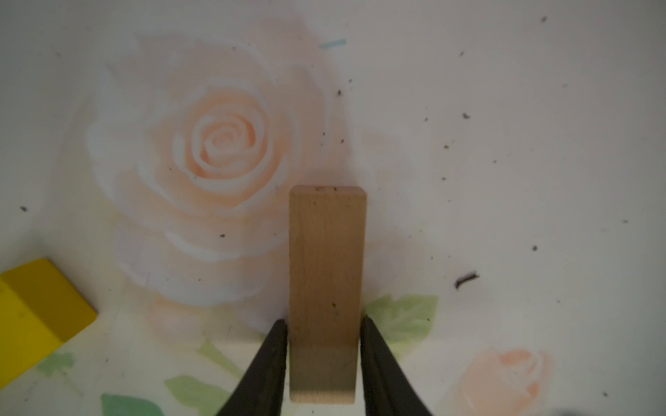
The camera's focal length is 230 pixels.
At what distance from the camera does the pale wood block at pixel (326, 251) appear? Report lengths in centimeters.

Around 7.7 cm.

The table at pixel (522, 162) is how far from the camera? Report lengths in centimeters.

Estimated at 8.7 cm.

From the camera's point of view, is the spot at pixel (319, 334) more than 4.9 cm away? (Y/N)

Y

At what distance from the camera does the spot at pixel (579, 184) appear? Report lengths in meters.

Roughly 0.088 m.

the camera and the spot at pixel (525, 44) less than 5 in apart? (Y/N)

Y

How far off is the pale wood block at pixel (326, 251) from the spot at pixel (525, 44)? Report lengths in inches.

Roughly 3.8 in.

